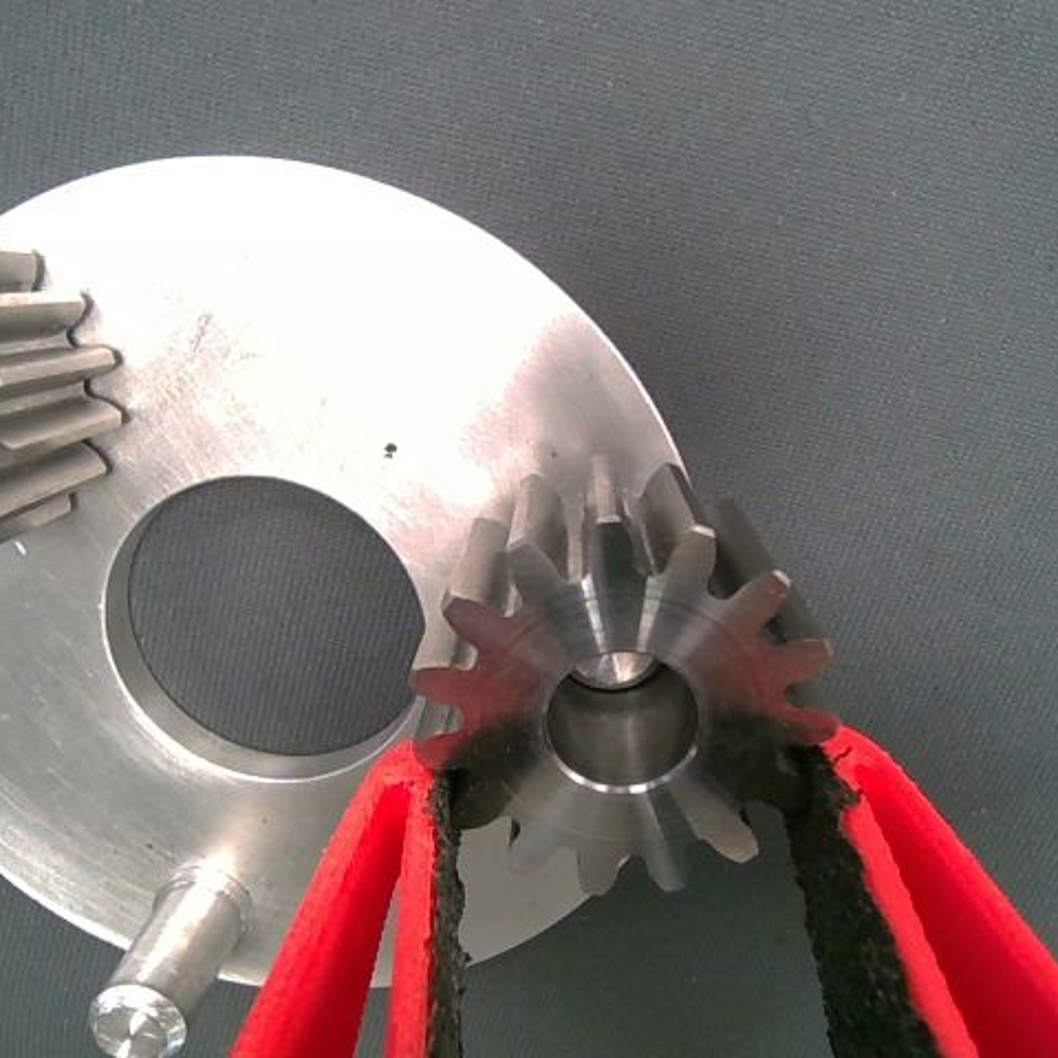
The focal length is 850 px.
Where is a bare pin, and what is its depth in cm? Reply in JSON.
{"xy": [168, 981], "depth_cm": 12.4}
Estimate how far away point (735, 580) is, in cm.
7.9
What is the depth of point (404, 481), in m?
0.125
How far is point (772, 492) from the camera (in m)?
0.126
